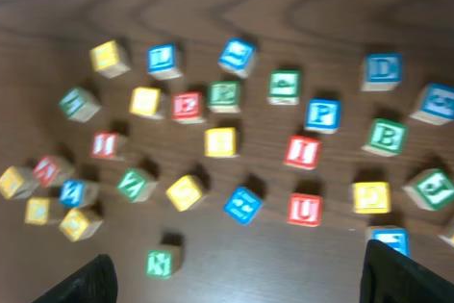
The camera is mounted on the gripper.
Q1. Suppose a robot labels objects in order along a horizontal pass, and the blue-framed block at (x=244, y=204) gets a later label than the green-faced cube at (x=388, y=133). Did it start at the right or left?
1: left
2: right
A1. 2

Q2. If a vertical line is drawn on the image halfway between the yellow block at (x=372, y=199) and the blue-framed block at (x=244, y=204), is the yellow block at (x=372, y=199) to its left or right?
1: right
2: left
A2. 1

